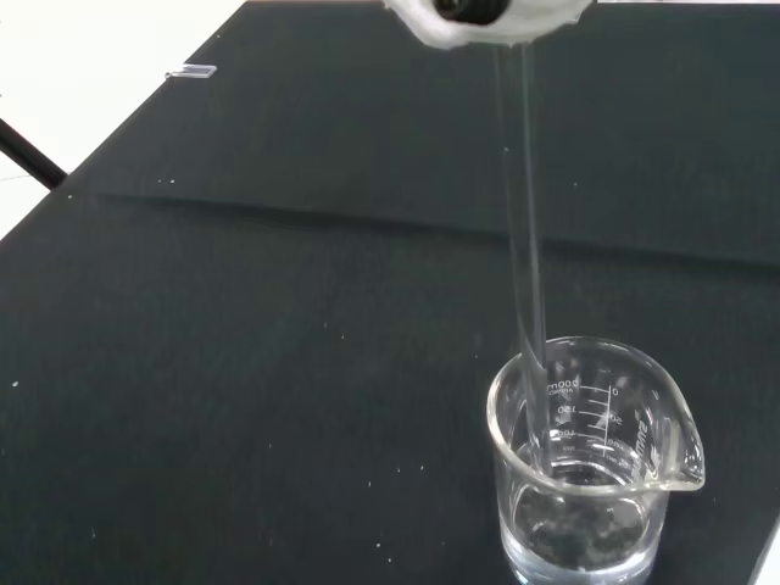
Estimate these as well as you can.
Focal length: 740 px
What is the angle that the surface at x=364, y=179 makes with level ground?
about 0 degrees
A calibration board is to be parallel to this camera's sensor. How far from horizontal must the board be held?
about 46 degrees
